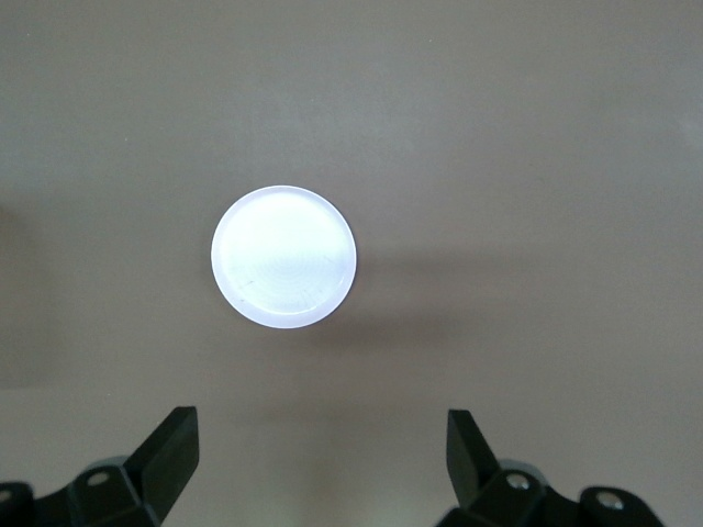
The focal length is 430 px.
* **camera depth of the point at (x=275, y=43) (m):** 0.516
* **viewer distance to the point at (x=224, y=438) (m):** 0.599
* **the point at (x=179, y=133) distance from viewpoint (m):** 0.534
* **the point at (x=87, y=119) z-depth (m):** 0.530
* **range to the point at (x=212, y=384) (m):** 0.587
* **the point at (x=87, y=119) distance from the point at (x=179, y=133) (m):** 0.117
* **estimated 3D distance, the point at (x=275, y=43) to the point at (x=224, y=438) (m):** 0.531
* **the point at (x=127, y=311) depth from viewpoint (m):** 0.571
